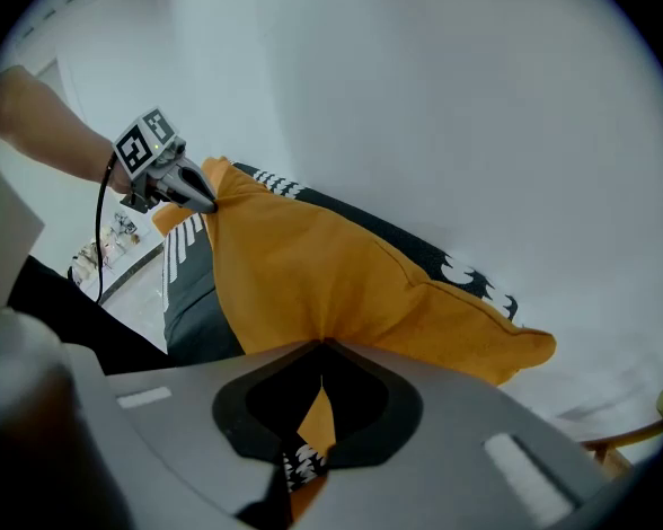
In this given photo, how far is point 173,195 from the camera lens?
196 millimetres

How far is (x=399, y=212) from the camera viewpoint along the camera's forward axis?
10.00 inches

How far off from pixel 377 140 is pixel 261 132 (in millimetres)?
416

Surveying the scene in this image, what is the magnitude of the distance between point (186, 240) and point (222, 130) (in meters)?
0.655

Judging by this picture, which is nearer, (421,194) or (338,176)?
(421,194)

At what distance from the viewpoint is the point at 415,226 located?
0.246 meters

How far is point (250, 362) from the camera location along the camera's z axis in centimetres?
7.2

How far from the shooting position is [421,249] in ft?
0.794

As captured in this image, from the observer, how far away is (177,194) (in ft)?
0.651

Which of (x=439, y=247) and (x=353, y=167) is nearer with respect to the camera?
(x=439, y=247)

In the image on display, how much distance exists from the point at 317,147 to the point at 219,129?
33.37 inches

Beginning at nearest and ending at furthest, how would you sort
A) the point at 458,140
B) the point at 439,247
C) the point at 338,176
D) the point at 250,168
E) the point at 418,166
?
the point at 458,140 < the point at 418,166 < the point at 439,247 < the point at 338,176 < the point at 250,168

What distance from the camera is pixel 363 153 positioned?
0.235 meters

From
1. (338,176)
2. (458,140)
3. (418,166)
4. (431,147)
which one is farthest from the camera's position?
(338,176)

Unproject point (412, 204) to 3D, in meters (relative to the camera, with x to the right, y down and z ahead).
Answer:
(0.119, -0.088, 0.229)

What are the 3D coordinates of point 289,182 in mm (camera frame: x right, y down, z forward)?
(-121, -239, 448)

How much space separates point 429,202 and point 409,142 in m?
0.082

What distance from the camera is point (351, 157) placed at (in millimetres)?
257

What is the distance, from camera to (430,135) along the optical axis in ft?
0.494

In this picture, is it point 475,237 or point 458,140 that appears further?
point 475,237

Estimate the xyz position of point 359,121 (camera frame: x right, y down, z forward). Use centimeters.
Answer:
(4.2, -21.0, 20.1)

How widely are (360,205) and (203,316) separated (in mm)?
597

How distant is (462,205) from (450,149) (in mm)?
68
